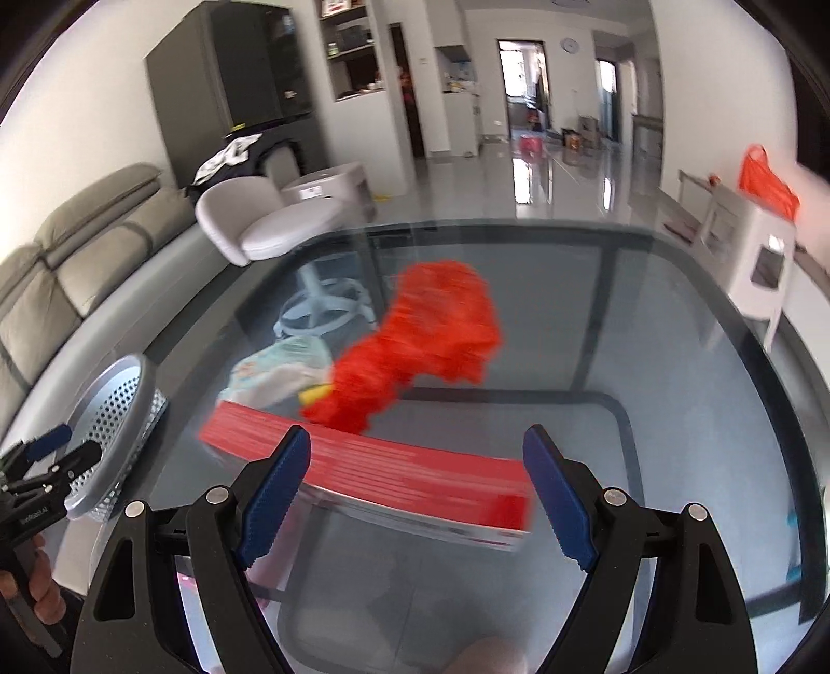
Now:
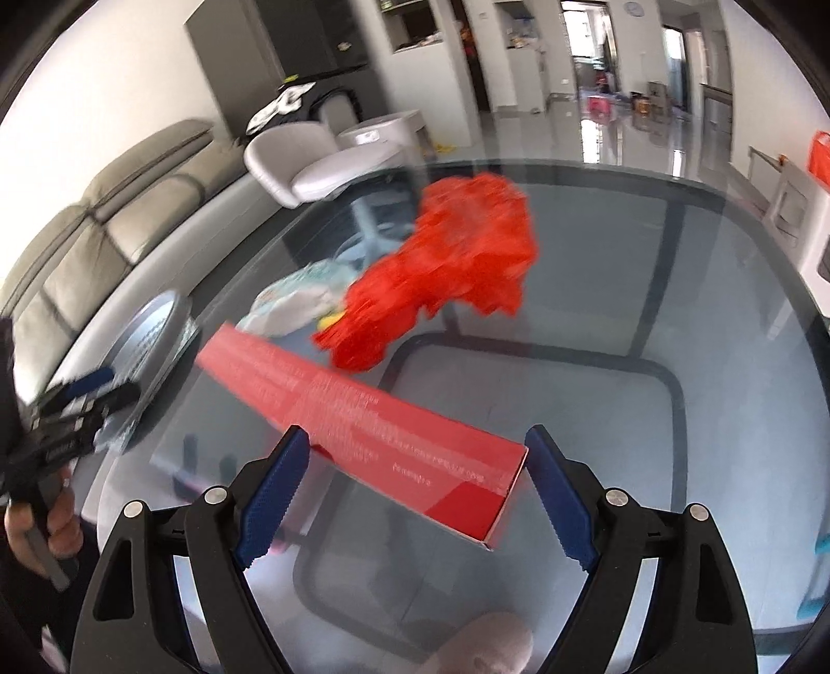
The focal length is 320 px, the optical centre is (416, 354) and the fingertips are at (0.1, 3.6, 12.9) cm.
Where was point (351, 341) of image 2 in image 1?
[340, 415]
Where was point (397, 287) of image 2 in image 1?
[381, 369]
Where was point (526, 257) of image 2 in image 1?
[492, 343]
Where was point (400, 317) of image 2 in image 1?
[384, 392]
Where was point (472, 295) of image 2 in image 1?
[446, 372]
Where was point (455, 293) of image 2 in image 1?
[431, 371]
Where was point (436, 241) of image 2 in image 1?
[413, 329]
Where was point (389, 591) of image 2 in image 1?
[374, 635]
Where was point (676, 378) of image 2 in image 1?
[620, 404]
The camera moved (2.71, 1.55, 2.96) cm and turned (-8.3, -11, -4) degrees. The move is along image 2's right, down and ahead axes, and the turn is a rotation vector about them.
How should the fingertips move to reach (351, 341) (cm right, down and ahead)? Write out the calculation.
Match in image 1: (340, 415)
Lens distortion: small
With the camera's turn undone = (340, 415) rotated by (8.3, 11, 4) degrees = (401, 364)
Parallax in x = 401 - 351 = 50 px
Pixels from centre = 401 - 416 = -15 px
Depth = (focal length * move right - pixels from centre * move ahead) / parallax = (320 * 2.71 - (-15) * 2.96) / 50 = (867.2 - (-44.4)) / 50 = 911.6 / 50 = 18.2 cm
Right of the camera = (x - centre x) * depth / focal length = (351 - 416) * 18.2 / 320 = -3.7 cm
Down from the camera = (y - centre y) * depth / focal length = (341 - 354) * 18.2 / 320 = -0.7 cm
From the fingertips = (right, down, depth) - fingertips = (-3.7, -0.7, 18.2) - (0.1, 3.6, 12.9) = (-3.8, -4.3, 5.3) cm
Between the fingers? no
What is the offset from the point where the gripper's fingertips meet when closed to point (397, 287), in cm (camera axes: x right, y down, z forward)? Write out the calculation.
Match in image 1: (381, 369)
Lens distortion: small
With the camera's turn undone = (381, 369) rotated by (8.3, 11, 4) degrees = (443, 322)
Parallax in x = 443 - 397 = 46 px
Pixels from centre = 443 - 416 = 27 px
Depth = (focal length * move right - pixels from centre * move ahead) / parallax = (320 * 2.71 - 27 * 2.96) / 46 = (867.2 - 79.92) / 46 = 787.28 / 46 = 17.1 cm
Right of the camera = (x - centre x) * depth / focal length = (397 - 416) * 17.1 / 320 = -1.0 cm
Down from the camera = (y - centre y) * depth / focal length = (287 - 354) * 17.1 / 320 = -3.6 cm
From the fingertips = (right, down, depth) - fingertips = (-1.0, -3.6, 17.1) - (0.1, 3.6, 12.9) = (-1.1, -7.2, 4.2) cm
Between the fingers? no
